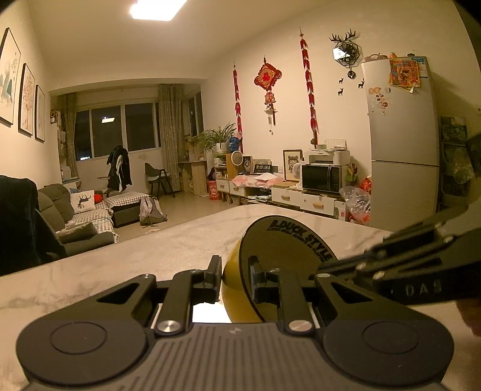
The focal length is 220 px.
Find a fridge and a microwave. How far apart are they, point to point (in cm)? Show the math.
Fridge: pixel (403, 118), depth ≈ 112.4 cm
Microwave: pixel (316, 177), depth ≈ 208.0 cm
Offset in the image plane ≈ 48.0 cm
Depth offset = 208.0 - 112.4 = 95.6 cm
Straight-line distance = sqrt(offset in the image plane^2 + depth offset^2) = sqrt(48.0^2 + 95.6^2) = 107.0 cm
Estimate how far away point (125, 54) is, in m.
2.57
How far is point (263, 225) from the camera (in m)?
0.18
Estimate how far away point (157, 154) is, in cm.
429.2
